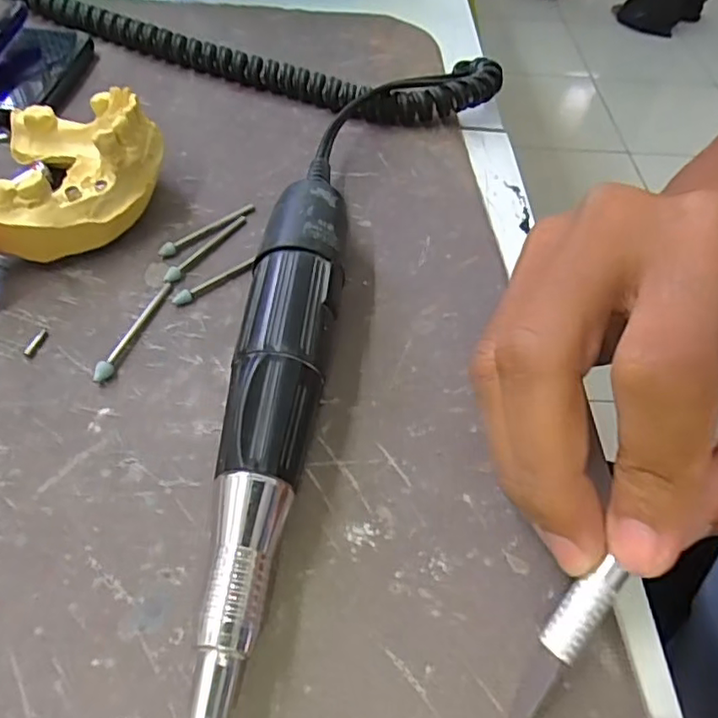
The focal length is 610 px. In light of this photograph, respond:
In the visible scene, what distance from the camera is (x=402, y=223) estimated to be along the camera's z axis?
23.2 centimetres

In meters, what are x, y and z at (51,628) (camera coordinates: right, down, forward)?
(-0.070, 0.060, 0.142)

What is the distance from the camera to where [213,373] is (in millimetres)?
184

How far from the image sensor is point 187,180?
9.27 inches

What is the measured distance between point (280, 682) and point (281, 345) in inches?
3.01

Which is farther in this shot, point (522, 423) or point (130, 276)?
point (130, 276)

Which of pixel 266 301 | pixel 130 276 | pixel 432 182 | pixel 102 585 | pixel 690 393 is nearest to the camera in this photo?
pixel 690 393

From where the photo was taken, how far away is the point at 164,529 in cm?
15.7

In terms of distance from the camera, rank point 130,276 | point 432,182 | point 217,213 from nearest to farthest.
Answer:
1. point 130,276
2. point 217,213
3. point 432,182

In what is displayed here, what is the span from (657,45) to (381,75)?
2316mm

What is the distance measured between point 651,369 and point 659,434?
0.044 ft

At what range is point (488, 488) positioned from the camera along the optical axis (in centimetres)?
17.1

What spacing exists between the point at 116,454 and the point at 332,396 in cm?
6.2

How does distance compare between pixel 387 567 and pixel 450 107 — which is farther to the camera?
pixel 450 107

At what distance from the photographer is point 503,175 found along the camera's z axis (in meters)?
0.26

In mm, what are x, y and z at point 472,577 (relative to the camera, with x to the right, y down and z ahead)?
(28, 53, 158)

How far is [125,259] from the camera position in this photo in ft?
0.68

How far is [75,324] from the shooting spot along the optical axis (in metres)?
0.19

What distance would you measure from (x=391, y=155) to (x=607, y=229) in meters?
0.13

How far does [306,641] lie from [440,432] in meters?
0.07

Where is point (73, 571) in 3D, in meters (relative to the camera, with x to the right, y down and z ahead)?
(-0.068, 0.050, 0.149)

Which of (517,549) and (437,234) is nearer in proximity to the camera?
(517,549)

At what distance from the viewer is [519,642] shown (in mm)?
151
